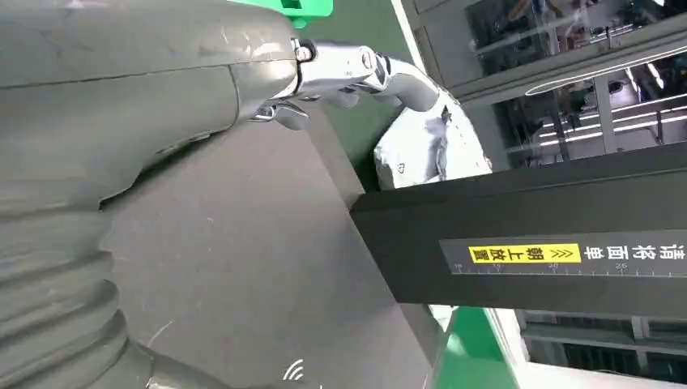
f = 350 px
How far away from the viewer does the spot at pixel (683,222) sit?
Approximately 10.3 in
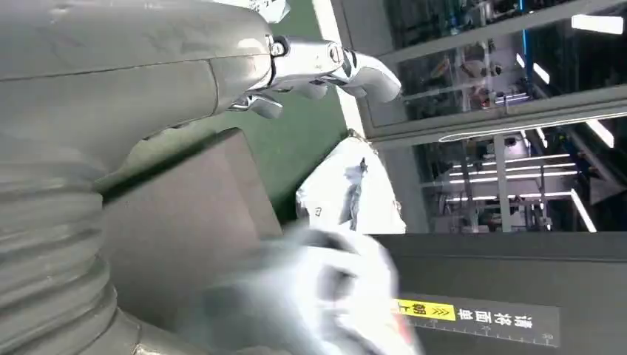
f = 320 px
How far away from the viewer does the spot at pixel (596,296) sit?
Approximately 10.5 in
